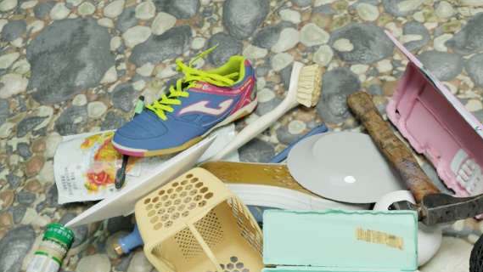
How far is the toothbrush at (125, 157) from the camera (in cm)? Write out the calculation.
Opposite edges: (140, 95), (117, 189)
Physical span across the view: about 14.2 cm
Apparent span = sqrt((140 - 117)^2 + (189 - 95)^2) = 97 px
Focal length: about 780 px
Depth = focal length * physical span / apparent span = 780 * 14.2 / 97 = 114.2 cm
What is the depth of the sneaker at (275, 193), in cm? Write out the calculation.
Opposite edges: (200, 165), (369, 206)
Physical span across the view: about 23.1 cm
Apparent span = sqrt((369 - 200)^2 + (206 - 165)^2) = 174 px
Depth = focal length * physical span / apparent span = 780 * 23.1 / 174 = 103.6 cm
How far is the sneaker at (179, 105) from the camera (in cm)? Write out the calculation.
Opposite edges: (111, 143), (252, 65)
Physical span across the view: about 23.3 cm
Apparent span = sqrt((252 - 111)^2 + (143 - 65)^2) = 161 px
Depth = focal length * physical span / apparent span = 780 * 23.3 / 161 = 112.9 cm
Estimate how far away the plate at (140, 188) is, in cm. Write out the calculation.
Opposite edges: (67, 226), (215, 137)
Physical span across the view: about 22.4 cm
Apparent span = sqrt((215 - 67)^2 + (226 - 137)^2) = 173 px
Depth = focal length * physical span / apparent span = 780 * 22.4 / 173 = 101.0 cm
